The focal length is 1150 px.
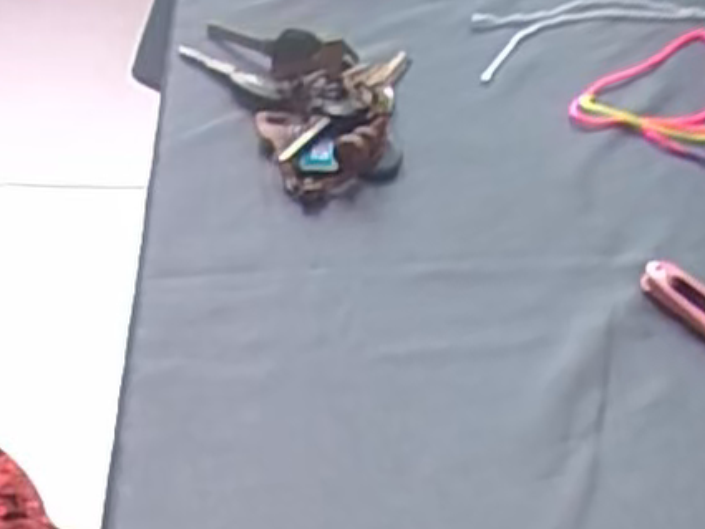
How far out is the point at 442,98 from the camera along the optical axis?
620 mm

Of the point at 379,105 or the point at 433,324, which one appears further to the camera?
the point at 379,105

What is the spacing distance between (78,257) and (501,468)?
924 millimetres

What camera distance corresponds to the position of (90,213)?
3.999ft

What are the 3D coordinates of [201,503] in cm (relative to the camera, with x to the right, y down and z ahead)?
(-5.5, 8.6, 41.3)

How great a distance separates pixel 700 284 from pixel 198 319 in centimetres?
22.5

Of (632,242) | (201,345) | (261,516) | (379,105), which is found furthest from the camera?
(379,105)

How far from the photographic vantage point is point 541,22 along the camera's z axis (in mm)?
686

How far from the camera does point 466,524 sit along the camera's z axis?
1.360 feet

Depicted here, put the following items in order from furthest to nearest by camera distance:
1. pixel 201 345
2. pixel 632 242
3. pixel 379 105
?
pixel 379 105, pixel 632 242, pixel 201 345

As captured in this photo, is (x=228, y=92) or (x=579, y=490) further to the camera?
(x=228, y=92)

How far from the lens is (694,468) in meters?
0.441

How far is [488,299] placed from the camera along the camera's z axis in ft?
1.649

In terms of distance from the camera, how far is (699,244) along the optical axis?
53.9cm

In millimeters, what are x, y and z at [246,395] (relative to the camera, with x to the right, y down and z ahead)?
(-42, 52, 453)

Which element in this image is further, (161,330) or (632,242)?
(632,242)

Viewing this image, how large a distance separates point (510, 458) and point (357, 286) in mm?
109

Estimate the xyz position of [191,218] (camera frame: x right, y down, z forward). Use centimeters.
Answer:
(-7.3, -2.1, 52.2)

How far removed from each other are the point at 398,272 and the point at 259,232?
67 millimetres

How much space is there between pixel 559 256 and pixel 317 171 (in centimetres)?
12.3

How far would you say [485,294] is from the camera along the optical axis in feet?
1.658

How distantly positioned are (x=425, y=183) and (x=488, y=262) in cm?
6.8

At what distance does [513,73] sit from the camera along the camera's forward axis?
0.643 metres
